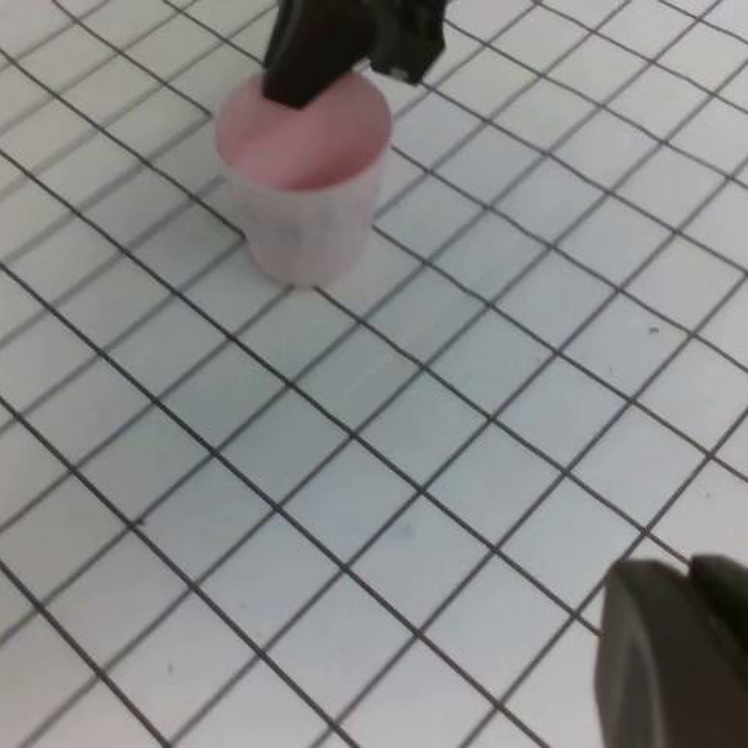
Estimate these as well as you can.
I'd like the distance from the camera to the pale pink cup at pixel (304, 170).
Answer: Roughly 44.0 cm
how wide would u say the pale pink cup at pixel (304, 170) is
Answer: Roughly 6.5 cm
